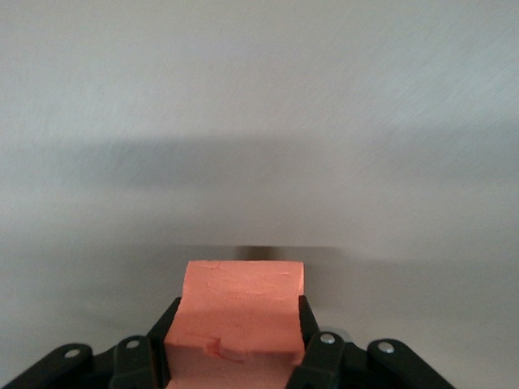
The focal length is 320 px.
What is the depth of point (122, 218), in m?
0.207
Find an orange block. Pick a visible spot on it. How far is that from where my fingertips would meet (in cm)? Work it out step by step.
Where the fingertips would meet: at (240, 310), depth ≈ 16.4 cm
Orange block: at (233, 336), depth ≈ 12.4 cm
Forward = object depth - fingertip depth = 12.4 - 16.4 = -4.0 cm
Right of the fingertips ≈ 0.0 cm
Down from the fingertips ≈ -0.4 cm
Straight-line distance = sqrt(forward^2 + right^2 + down^2) = sqrt((-4.0)^2 + 0.0^2 + (-0.4)^2) = 4.0 cm
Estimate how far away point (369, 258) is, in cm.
19.0
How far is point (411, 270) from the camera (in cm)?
18.8
